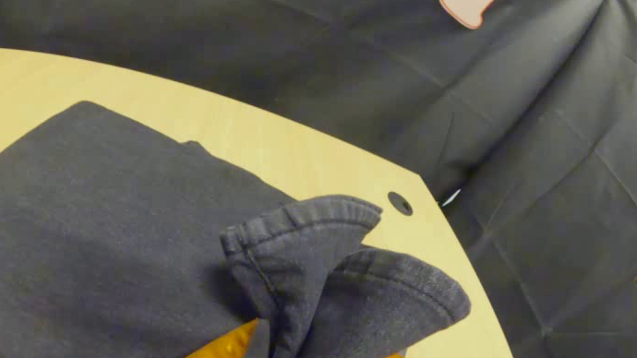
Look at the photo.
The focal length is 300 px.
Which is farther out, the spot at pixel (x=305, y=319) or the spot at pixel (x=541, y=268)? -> The spot at pixel (x=541, y=268)
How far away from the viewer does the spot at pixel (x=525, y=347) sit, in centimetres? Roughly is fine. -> Approximately 49 cm
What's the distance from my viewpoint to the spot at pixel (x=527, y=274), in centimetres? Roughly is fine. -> Approximately 56 cm
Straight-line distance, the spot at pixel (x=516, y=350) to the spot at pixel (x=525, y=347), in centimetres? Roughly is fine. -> Approximately 3 cm
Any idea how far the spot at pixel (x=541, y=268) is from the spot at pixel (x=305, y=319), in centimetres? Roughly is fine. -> Approximately 73 cm
